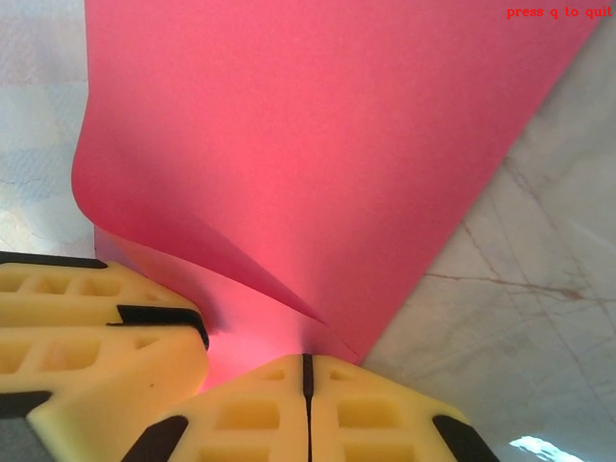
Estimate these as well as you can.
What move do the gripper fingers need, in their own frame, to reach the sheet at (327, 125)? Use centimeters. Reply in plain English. Roughly 0.3 centimeters to the right, 6.0 centimeters up and 0.0 centimeters back.
